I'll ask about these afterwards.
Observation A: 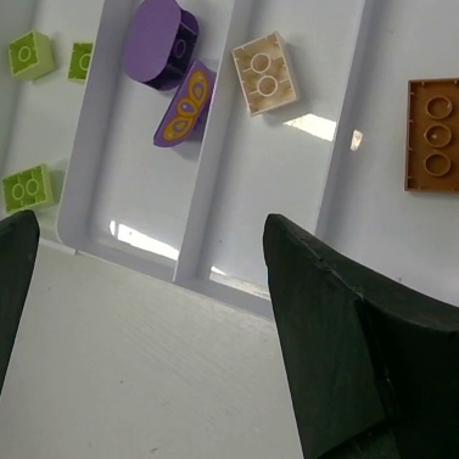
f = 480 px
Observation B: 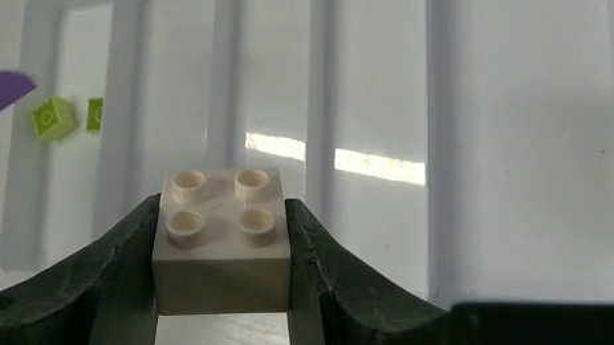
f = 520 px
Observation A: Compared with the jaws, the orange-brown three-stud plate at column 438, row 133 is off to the right.
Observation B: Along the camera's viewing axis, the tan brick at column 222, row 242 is 122 mm out.
